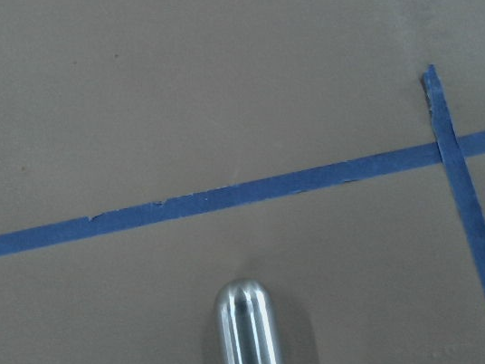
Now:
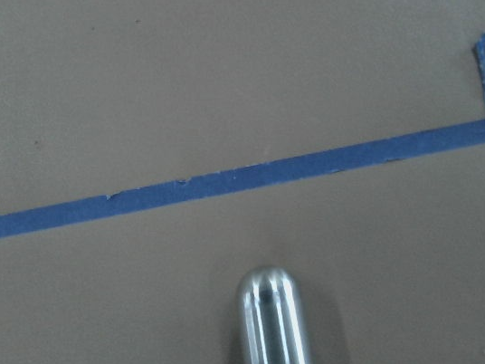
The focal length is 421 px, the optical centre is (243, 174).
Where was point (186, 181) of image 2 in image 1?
[162, 203]
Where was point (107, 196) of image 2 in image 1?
[89, 218]
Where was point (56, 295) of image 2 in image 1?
[42, 311]
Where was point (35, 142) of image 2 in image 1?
[22, 168]
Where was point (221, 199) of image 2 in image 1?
[194, 219]
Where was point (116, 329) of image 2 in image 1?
[98, 341]
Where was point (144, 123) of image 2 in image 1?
[123, 150]
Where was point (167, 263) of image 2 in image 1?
[145, 279]
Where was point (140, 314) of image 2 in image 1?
[120, 327]
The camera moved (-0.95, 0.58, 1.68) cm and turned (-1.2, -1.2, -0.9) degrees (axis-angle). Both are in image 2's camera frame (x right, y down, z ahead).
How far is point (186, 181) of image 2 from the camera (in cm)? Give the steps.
Same point in image 1: (162, 203)
Lens distortion: small
With the camera's turn undone = (162, 203) rotated by (1.2, 1.2, 0.9) degrees = (171, 193)
Disparity in x = 171 - 186 = -15 px
Pixels from centre = 171 - 243 = -72 px
Depth = (focal length * move right - pixels from centre * move ahead) / disparity = (421 * (-0.95) - (-72) * 1.68) / (-15) = (-399.95 - (-120.96)) / (-15) = -278.99 / (-15) = 18.6 cm
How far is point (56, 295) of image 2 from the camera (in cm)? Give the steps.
Same point in image 1: (42, 311)
Lens distortion: small
With the camera's turn undone = (42, 311) rotated by (1.2, 1.2, 0.9) degrees = (52, 297)
Disparity in x = 52 - 56 = -4 px, too small to triangulate
Estimated depth ~ 17.4 cm
